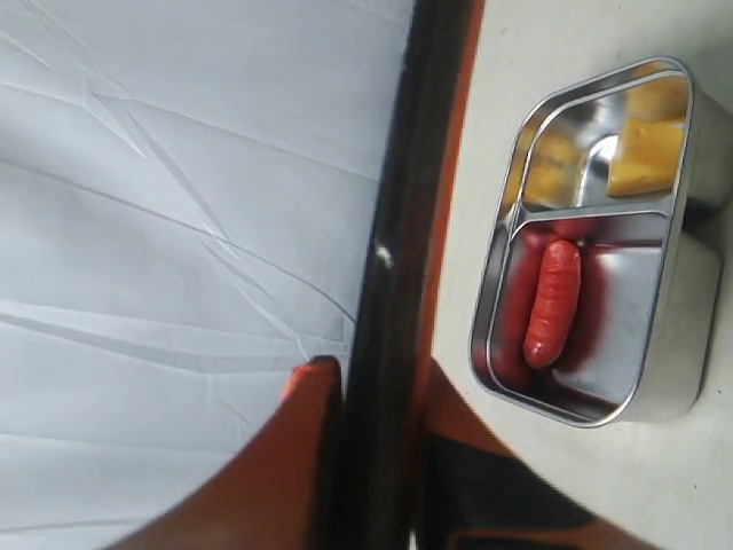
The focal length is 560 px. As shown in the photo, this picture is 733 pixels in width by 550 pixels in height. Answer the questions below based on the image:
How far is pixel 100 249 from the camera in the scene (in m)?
0.674

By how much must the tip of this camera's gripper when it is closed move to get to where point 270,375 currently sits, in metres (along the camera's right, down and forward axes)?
(-0.128, 0.137, 0.636)

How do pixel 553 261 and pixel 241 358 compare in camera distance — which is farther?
pixel 241 358

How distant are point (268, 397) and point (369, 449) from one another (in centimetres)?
70.4

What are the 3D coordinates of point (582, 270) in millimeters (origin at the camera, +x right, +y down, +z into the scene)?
(160, 16, 419)

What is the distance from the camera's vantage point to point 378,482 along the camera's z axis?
0.245 ft

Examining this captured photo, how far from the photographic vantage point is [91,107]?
679 mm

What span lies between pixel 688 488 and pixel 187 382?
0.567 metres

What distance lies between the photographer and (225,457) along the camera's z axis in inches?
28.33

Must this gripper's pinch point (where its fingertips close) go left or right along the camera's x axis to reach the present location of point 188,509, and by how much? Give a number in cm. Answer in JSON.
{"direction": "left", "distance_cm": 2.1}

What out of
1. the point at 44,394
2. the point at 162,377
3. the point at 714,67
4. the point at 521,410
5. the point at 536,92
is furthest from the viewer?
the point at 162,377

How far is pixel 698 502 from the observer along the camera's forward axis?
0.301 metres

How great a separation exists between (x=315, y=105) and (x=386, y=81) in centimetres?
12.7

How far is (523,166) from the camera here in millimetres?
432

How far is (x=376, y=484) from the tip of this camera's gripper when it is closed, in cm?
4.5

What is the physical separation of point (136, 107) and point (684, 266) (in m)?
0.631

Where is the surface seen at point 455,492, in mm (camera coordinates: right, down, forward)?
(11, 29, 68)

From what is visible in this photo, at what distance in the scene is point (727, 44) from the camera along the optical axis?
36.4 centimetres

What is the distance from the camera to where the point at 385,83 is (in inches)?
33.90

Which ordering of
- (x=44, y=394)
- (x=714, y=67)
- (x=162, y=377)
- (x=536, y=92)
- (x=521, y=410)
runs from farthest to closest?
1. (x=162, y=377)
2. (x=44, y=394)
3. (x=536, y=92)
4. (x=521, y=410)
5. (x=714, y=67)

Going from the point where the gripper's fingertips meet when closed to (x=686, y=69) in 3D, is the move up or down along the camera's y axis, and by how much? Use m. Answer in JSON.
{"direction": "up", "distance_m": 0.128}

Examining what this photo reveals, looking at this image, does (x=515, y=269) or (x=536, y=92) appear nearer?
(x=515, y=269)

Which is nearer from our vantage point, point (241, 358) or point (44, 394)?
point (44, 394)

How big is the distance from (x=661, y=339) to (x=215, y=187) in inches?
22.96

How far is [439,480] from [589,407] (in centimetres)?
31.7

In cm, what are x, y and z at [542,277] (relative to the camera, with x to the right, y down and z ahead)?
(13.0, 2.1, 41.7)

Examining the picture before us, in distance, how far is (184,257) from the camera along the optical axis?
72.1 centimetres
